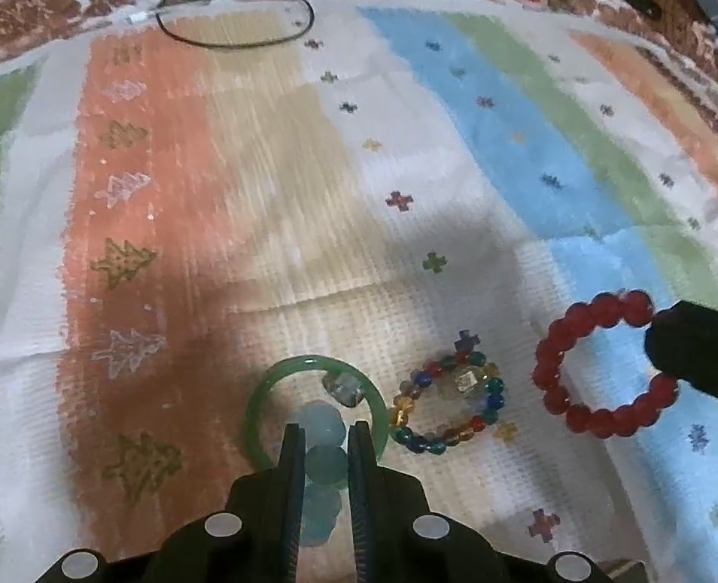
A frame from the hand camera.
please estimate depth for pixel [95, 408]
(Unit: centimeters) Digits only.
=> 20.7
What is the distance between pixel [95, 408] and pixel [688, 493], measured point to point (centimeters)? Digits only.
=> 35.9
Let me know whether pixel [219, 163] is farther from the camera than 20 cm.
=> Yep.
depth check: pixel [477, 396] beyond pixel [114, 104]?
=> Nope.
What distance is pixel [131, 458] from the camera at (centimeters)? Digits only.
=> 19.7
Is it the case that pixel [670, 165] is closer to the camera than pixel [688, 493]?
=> Nope.
